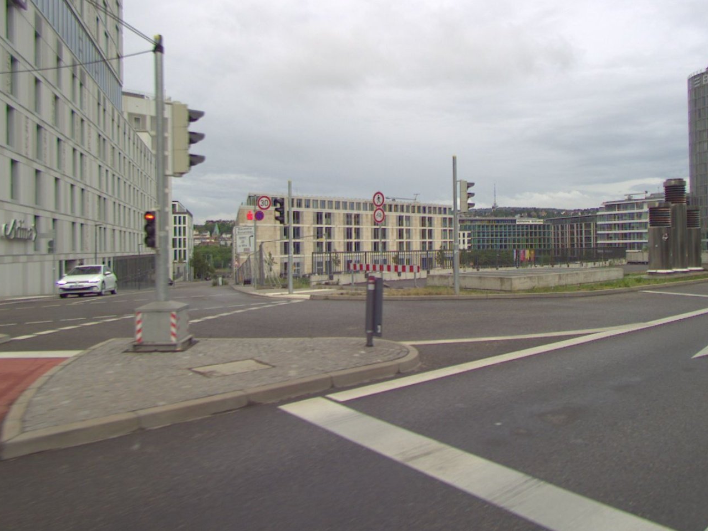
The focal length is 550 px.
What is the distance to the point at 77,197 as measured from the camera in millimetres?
44806

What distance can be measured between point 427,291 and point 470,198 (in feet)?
10.4

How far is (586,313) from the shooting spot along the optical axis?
39.1ft

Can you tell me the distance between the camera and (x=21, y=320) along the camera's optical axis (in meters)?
12.9

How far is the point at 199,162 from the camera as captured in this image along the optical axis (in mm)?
7363

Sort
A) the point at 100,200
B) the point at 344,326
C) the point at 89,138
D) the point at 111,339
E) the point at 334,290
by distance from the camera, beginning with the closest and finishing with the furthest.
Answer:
the point at 111,339
the point at 344,326
the point at 334,290
the point at 89,138
the point at 100,200

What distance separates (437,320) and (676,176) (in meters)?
19.2

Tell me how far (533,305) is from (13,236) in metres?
29.2

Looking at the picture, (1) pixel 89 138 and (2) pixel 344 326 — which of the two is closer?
(2) pixel 344 326

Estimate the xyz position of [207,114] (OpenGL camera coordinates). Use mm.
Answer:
(-1986, 1971, -7346)

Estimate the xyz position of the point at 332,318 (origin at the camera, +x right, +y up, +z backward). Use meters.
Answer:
(-0.44, -1.04, -11.36)

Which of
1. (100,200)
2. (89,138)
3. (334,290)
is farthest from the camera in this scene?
(100,200)

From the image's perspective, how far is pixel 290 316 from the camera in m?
12.1

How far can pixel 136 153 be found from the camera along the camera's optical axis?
75.2 m

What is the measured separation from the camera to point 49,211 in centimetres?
3789

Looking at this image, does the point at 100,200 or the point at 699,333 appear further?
the point at 100,200

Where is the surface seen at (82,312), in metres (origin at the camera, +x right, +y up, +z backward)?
(-7.13, -1.20, -14.50)

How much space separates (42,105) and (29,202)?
7003mm

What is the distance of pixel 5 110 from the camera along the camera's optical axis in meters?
30.0

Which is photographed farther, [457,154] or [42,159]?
[42,159]

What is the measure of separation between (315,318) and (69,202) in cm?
3844

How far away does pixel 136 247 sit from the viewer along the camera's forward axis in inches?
2906

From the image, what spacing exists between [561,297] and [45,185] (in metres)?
34.9
